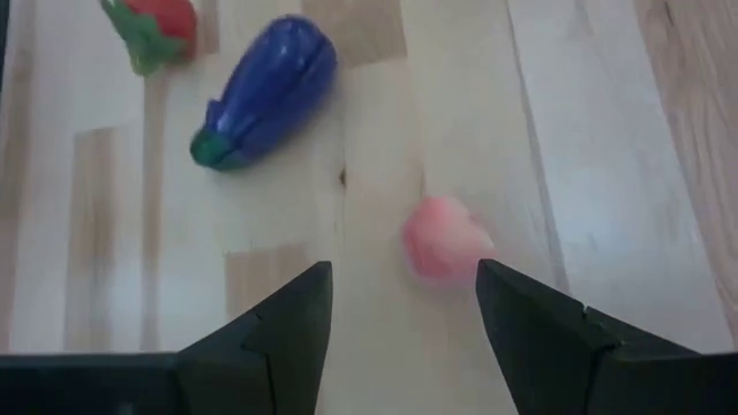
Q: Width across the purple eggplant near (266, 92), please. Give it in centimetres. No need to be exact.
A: roughly 3 centimetres
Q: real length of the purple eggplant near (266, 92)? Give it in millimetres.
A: roughly 70 millimetres
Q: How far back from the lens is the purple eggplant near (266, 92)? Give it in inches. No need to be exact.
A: roughly 6 inches
